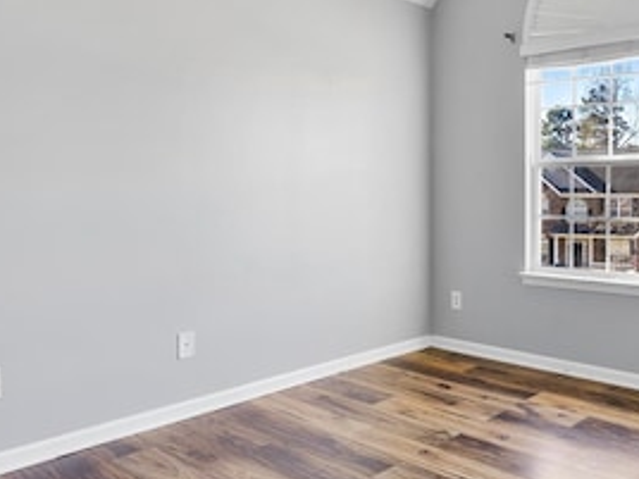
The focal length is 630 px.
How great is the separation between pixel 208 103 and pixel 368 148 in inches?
42.3

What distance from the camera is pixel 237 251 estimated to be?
344 cm

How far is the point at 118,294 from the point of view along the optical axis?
309cm

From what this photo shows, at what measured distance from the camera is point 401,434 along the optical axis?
2.86 meters

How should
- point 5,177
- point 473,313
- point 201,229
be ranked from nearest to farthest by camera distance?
1. point 5,177
2. point 201,229
3. point 473,313

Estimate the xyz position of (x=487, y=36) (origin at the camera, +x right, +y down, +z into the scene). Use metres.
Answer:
(1.08, -1.30, 3.83)

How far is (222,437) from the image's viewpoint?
3.02 m

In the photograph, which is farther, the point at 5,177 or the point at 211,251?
the point at 211,251

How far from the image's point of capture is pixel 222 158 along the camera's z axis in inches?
132

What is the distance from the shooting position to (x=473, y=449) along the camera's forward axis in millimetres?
2633

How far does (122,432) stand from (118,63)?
164 centimetres

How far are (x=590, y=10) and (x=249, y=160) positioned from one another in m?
2.05

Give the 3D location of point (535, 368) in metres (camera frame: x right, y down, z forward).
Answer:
(1.31, 0.78, 3.65)

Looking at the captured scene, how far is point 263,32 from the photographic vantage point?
135 inches

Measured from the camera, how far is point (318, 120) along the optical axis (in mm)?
3699

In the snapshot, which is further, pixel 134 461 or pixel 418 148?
pixel 418 148

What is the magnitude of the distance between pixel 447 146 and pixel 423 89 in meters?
0.43

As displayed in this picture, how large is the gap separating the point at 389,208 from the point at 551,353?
1.37 metres

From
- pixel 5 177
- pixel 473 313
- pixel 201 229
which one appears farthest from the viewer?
pixel 473 313

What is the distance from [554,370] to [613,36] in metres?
1.95

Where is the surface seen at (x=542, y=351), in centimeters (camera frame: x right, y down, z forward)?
(135, 68, 362)

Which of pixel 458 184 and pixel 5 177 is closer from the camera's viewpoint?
pixel 5 177

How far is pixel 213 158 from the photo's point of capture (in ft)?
10.9
